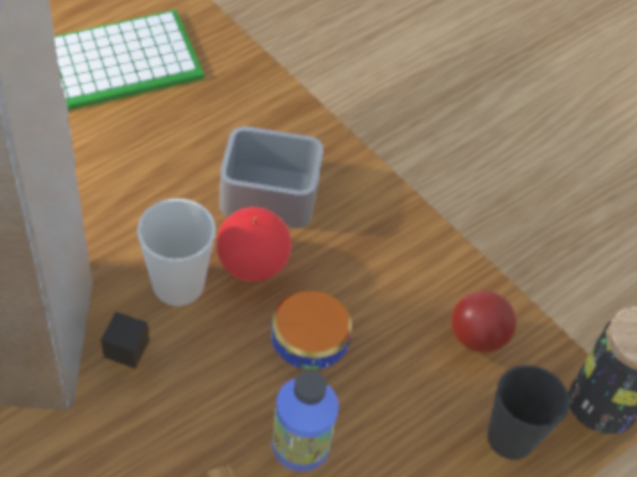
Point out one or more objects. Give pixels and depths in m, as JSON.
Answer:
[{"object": "jar", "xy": [625, 370], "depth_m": 1.047}]

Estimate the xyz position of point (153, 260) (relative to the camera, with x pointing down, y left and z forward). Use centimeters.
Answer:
(2.3, 17.3, 111.2)

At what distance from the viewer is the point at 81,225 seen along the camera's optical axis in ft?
3.592

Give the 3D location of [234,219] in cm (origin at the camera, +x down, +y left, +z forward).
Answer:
(-2.1, 9.4, 117.9)

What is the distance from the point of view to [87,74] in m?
1.367

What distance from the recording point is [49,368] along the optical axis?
102.8 centimetres

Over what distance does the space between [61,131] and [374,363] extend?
431 millimetres

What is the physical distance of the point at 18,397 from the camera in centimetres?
107.9

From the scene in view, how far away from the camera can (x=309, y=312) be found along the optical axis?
3.801 ft

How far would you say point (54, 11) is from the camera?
1457 mm

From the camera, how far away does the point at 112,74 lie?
4.496 ft

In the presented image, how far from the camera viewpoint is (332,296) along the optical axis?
117.7cm
